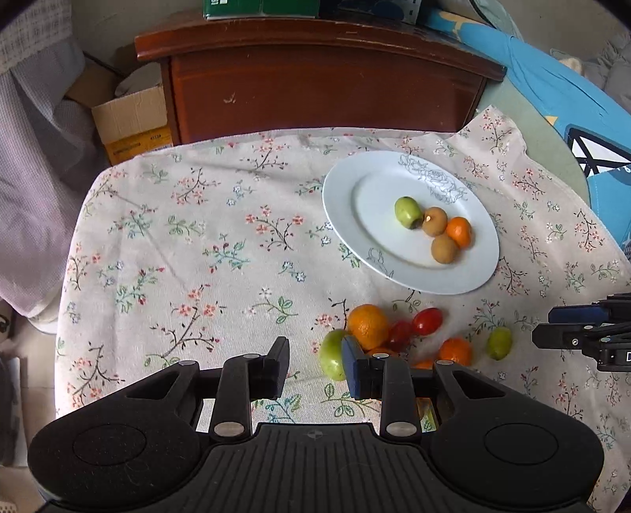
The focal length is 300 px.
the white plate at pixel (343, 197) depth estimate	11.5 in
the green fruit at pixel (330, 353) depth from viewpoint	7.6 in
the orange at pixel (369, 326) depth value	7.9 in
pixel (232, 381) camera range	3.3 in
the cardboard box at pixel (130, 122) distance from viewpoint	13.6 in
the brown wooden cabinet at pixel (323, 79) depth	11.4 in
